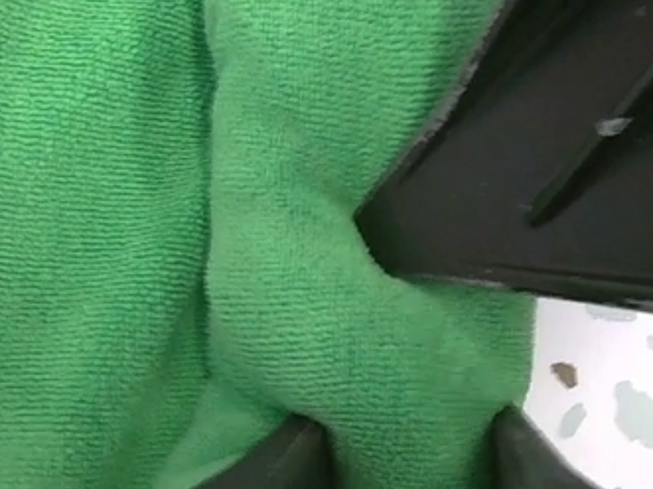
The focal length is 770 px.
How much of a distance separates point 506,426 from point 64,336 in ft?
0.259

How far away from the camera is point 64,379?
0.142 m

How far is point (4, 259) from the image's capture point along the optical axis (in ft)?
0.461

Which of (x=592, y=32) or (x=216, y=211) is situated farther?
(x=216, y=211)

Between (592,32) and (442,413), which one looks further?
(442,413)

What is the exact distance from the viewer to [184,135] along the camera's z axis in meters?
0.156

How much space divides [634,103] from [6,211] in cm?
10.5

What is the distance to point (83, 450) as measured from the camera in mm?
143

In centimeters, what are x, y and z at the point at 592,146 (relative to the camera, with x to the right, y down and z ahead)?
(3.5, -1.3, 9.9)

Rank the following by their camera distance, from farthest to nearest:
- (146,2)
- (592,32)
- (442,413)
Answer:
(146,2), (442,413), (592,32)

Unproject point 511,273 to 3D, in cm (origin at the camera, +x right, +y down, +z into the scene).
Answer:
(2.7, 0.4, 11.1)

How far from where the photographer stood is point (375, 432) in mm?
123

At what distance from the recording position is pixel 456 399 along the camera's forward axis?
0.126 meters

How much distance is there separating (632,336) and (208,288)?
0.440 ft

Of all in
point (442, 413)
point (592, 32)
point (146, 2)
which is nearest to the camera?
point (592, 32)

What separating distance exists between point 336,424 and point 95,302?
5.1 cm

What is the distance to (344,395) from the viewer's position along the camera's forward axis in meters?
0.124

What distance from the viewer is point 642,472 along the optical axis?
214mm

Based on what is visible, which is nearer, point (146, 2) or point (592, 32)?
point (592, 32)

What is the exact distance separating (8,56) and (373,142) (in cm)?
6.6

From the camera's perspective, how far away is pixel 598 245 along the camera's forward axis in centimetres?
10.2

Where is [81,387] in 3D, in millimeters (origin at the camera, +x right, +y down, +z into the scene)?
(-43, 26, 143)

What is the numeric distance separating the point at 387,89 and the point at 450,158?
17 mm
